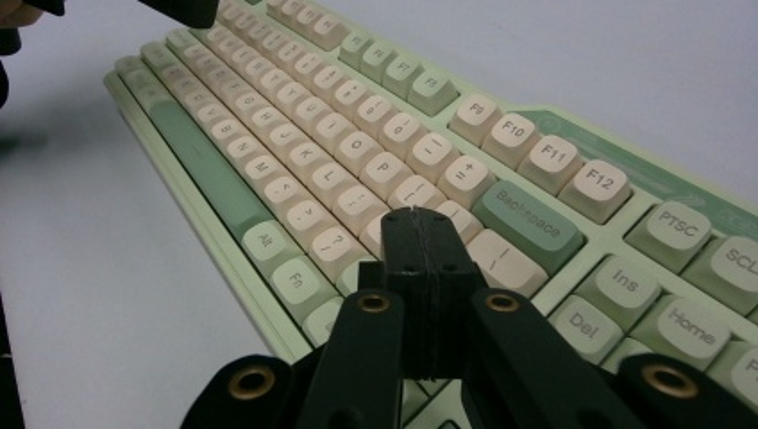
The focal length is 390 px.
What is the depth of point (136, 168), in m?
0.233
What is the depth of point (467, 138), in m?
0.166
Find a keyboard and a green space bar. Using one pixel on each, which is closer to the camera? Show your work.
Keyboard: pixel (308, 129), depth ≈ 18.9 cm
Green space bar: pixel (238, 206), depth ≈ 16.5 cm
Compare the depths: 16.5 < 18.9
Closer to the camera: green space bar
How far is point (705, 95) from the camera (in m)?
0.201
